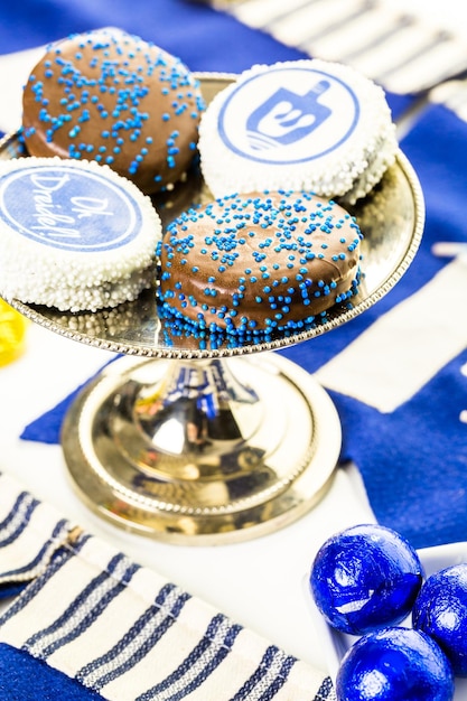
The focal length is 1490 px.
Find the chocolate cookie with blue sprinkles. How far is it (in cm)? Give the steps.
Pixel: (259, 262)
Opposite edges: (160, 280), (360, 244)
Apparent size = sqrt((360 - 160)^2 + (280 - 244)^2) = 203 px
Physical size: about 5.0 cm
Depth = focal length * physical size / apparent size = 1490 * 5.0 / 203 = 36.7 cm
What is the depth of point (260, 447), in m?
0.423
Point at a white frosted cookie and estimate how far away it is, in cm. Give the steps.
Pixel: (297, 131)
Opposite edges: (201, 136), (393, 127)
Apparent size = sqrt((393 - 201)^2 + (136 - 127)^2) = 192 px
Physical size: about 5.3 cm
Depth = focal length * physical size / apparent size = 1490 * 5.3 / 192 = 41.1 cm
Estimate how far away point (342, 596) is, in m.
0.332
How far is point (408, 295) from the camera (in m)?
0.464
